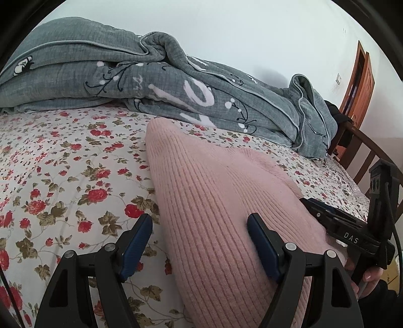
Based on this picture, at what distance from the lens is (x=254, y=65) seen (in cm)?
63.2

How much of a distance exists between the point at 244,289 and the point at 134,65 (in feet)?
1.384

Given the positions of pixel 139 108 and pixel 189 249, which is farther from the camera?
pixel 139 108

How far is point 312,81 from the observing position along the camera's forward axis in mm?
742

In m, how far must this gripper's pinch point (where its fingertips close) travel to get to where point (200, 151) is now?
0.076

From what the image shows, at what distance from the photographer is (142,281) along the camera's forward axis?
0.087 m

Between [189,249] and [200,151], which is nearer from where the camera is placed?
[189,249]

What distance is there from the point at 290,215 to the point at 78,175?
0.228m

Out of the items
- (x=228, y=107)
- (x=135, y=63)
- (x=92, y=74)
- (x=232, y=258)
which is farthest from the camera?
(x=228, y=107)

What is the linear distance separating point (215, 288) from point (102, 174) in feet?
0.548

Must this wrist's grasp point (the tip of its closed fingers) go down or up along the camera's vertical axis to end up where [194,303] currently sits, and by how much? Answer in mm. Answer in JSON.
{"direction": "down", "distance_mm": 37}

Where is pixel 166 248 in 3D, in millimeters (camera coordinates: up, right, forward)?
(-60, -27, 117)

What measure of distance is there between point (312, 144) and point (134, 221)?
69.5 cm

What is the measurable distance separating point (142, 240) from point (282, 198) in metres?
0.135

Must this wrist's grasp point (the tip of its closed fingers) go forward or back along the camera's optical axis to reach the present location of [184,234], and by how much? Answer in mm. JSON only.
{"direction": "back", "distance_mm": 37}

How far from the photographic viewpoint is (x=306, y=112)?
0.499 metres

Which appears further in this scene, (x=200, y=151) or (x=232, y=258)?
(x=200, y=151)

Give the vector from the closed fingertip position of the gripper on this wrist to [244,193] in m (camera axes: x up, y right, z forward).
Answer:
(0.020, 0.040, 0.001)

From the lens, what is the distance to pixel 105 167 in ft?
0.561

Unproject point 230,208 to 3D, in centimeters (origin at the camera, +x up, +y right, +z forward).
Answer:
(-2.3, 2.2, 10.8)

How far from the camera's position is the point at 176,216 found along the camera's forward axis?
0.342 ft

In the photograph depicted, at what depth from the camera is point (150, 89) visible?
1.013ft

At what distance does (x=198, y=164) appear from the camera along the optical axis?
5.52 inches

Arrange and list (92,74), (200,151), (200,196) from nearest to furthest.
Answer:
(200,196) → (200,151) → (92,74)

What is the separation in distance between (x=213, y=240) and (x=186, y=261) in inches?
0.83

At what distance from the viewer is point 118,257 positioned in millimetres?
64

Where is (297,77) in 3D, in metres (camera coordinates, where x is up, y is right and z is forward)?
(0.448, 0.447, 0.493)
